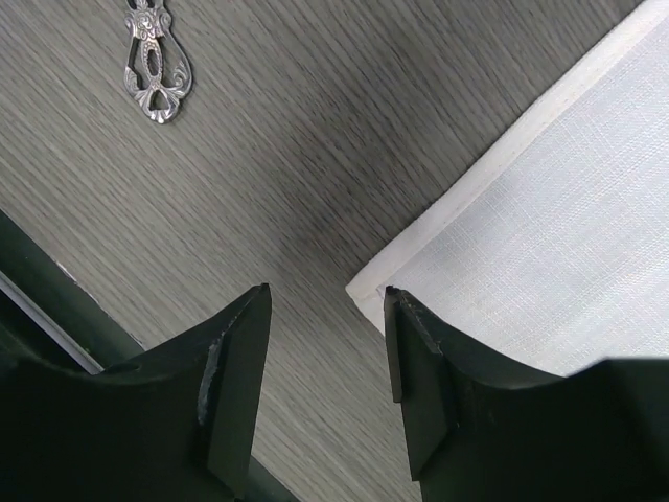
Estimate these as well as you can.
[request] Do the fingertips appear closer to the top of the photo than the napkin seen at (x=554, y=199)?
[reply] no
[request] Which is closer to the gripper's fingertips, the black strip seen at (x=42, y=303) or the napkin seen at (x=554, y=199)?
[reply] napkin
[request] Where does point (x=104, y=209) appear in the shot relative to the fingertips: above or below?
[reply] above
